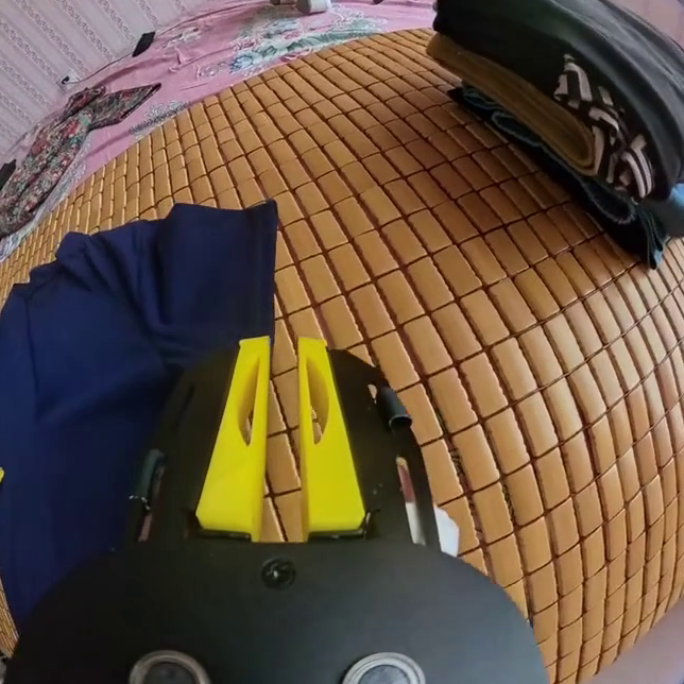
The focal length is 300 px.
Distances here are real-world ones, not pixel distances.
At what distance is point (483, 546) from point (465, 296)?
0.497ft

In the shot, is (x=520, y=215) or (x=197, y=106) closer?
(x=520, y=215)

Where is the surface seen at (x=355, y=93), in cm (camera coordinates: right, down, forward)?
(2.7, -26.2, 25.6)

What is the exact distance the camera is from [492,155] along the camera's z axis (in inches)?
8.45

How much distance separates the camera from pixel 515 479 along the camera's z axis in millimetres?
152

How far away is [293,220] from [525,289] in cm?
17.5

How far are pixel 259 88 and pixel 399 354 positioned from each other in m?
0.366

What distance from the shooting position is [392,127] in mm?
235

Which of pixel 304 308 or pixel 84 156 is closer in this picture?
pixel 304 308

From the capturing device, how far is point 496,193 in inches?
8.05

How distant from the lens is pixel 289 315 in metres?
0.199

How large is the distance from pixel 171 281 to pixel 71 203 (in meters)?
0.313

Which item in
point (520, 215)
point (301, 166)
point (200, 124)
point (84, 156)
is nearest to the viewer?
point (520, 215)

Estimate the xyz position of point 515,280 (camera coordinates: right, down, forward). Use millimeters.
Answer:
(119, -40, 185)

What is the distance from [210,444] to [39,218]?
1.952 ft

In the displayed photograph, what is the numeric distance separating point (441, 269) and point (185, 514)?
19.3 centimetres

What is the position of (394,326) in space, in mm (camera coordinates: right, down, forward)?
(33, -10, 187)

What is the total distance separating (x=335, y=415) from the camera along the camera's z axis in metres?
0.082

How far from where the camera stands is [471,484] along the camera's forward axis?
0.155m

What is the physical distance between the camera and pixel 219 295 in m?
0.208

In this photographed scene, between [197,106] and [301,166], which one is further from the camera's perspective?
[197,106]

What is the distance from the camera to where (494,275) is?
0.187 m

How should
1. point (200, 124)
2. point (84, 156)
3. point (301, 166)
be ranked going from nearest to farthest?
point (301, 166)
point (200, 124)
point (84, 156)
